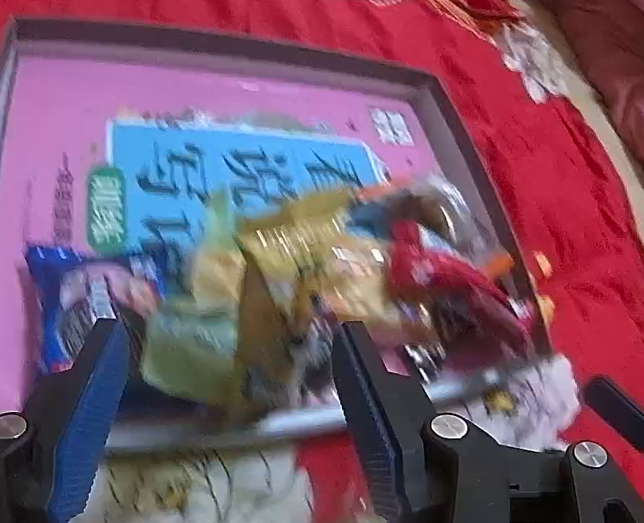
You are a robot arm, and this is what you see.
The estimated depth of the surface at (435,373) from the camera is 0.259 meters.
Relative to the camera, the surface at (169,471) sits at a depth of 0.181 meters.
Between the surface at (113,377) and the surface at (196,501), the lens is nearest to the surface at (113,377).
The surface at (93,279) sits 0.179 meters from the camera.
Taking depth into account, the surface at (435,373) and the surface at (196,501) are 0.140 meters apart.
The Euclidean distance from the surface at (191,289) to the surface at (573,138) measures 0.493 meters.
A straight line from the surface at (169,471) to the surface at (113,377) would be 0.098 meters long.
